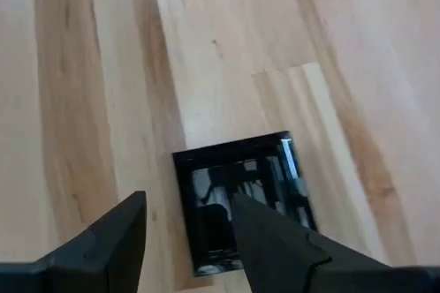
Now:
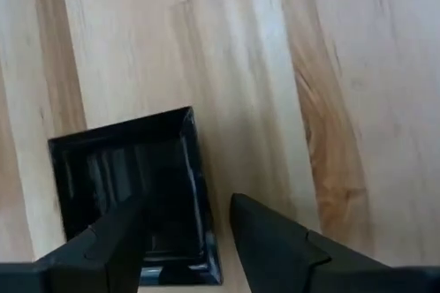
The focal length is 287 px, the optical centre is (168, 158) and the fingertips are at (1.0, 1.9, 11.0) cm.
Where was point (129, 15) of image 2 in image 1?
[221, 77]
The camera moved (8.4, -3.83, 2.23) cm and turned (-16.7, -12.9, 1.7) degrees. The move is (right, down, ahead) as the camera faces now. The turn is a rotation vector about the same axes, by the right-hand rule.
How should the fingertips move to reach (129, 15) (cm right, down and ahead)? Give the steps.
Match in image 1: (221, 77)
Lens distortion: small
Corrected for the turn = (221, 77) rotated by (16.7, 12.9, -1.7) degrees = (302, -39)
Parallax in x = 302 - 129 = 173 px
Pixels from centre = 302 - 168 = 134 px
Depth = (focal length * move right - pixels from centre * move ahead) / parallax = (287 * 8.4 - 134 * 2.23) / 173 = (2410.8 - 298.82) / 173 = 2111.98 / 173 = 12.2 cm
Right of the camera = (x - centre x) * depth / focal length = (129 - 168) * 12.2 / 287 = -1.7 cm
Down from the camera = (y - centre y) * depth / focal length = (15 - 158) * 12.2 / 287 = -6.1 cm
Offset = (right, down, depth) - fingertips = (-1.7, -6.1, 12.2) - (1.0, 1.9, 11.0) = (-2.7, -8.0, 1.2) cm
If I closed now, would that point be between the fingertips? no
